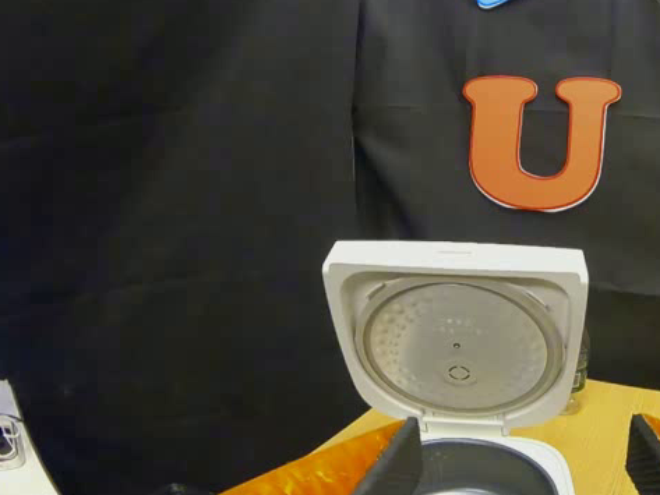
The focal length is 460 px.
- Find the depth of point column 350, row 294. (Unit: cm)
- Around 39.1 centimetres
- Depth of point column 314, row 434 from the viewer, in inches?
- Around 38.6 inches
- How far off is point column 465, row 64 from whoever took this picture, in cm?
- Around 82.4 centimetres
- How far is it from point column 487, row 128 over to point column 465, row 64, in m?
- Around 0.170 metres
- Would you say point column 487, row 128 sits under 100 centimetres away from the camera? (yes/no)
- Yes
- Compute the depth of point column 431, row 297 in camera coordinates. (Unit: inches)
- Around 14.3 inches
